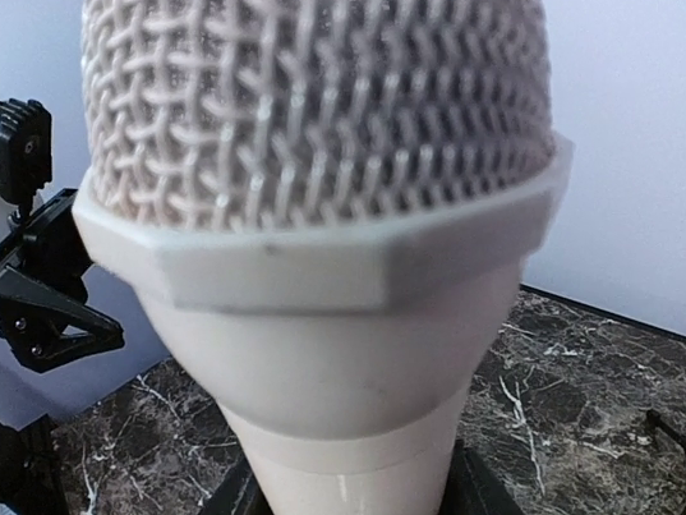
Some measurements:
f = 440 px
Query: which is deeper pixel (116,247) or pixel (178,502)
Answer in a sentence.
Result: Pixel (178,502), it's more distant.
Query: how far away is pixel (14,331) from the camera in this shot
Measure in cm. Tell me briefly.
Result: Close to 19.8 cm.
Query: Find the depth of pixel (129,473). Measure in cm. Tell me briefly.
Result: About 48.7 cm from the camera.
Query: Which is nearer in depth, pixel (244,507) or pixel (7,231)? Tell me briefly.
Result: Should be pixel (244,507).
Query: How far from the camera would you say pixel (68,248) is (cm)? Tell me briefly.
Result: Looks like 23.2 cm.
